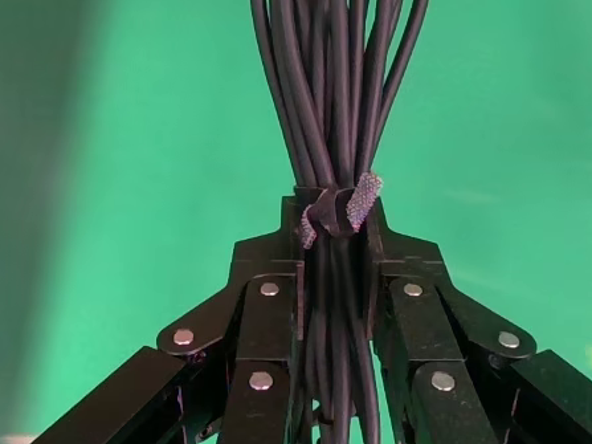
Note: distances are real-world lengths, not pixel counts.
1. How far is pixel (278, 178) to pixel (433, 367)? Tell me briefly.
Around 17.1 cm.
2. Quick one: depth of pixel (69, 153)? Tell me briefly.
Somewhere near 27.3 cm.
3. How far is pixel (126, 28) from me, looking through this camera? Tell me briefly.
Maybe 25.3 cm.
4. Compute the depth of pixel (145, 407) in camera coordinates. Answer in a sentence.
It's about 8.9 cm away.
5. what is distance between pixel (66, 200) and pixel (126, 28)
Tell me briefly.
Roughly 8.9 cm.
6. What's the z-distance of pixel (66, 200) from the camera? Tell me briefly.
27.9 cm from the camera.
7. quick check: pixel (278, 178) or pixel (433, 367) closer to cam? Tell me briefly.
Pixel (433, 367), by the look of it.
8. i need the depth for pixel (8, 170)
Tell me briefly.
Estimated at 27.9 cm.
